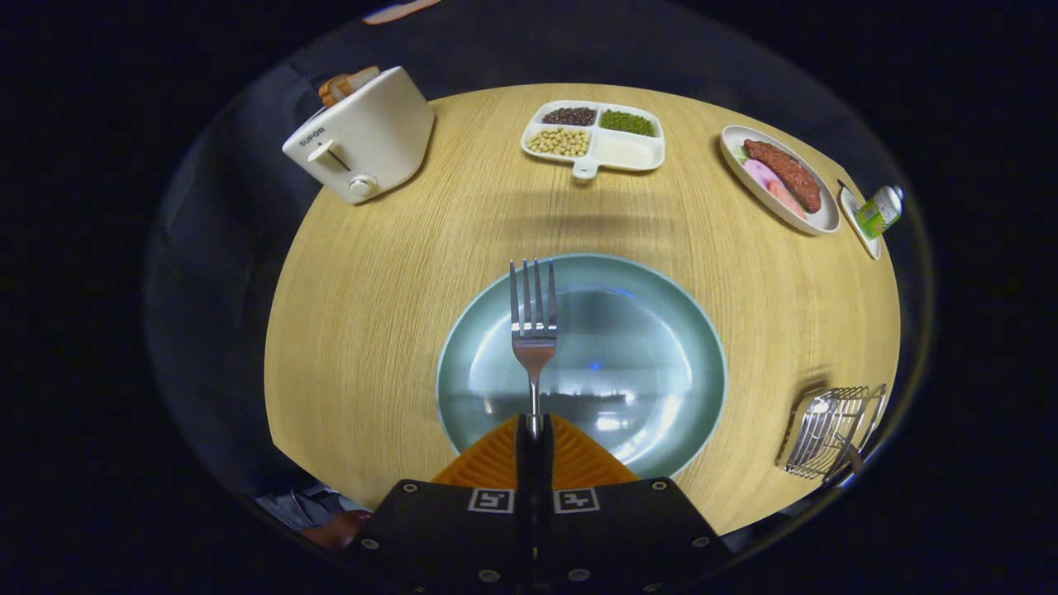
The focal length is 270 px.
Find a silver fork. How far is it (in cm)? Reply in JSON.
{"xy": [534, 348], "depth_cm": 14.4}
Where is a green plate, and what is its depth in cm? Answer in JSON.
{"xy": [633, 378], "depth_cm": 18.7}
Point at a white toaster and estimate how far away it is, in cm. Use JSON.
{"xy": [358, 145], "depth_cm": 19.1}
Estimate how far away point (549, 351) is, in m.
0.14
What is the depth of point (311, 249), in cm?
29.2
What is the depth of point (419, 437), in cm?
20.7
